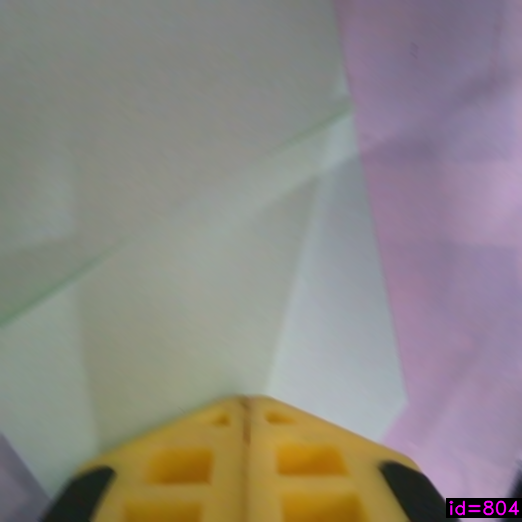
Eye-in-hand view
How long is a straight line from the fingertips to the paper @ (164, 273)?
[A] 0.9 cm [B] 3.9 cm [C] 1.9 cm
[B] 3.9 cm
